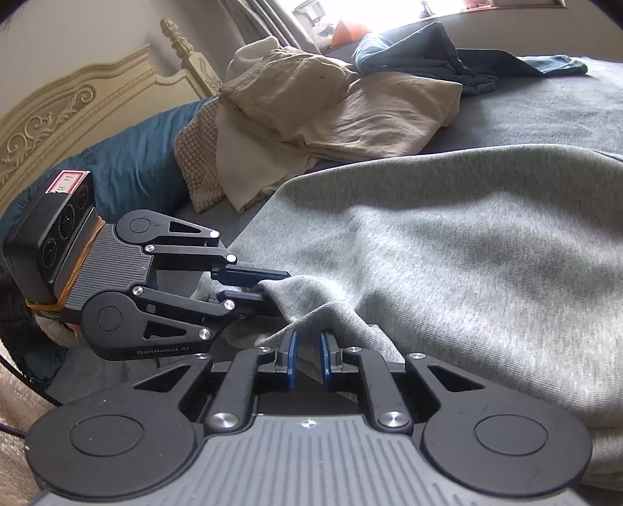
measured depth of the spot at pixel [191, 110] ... 32 inches.
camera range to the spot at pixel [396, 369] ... 3 inches.
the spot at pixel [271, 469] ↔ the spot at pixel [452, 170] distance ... 9 inches.
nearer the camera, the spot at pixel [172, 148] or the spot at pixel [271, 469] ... The spot at pixel [271, 469].
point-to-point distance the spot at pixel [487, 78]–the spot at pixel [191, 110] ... 34 inches.
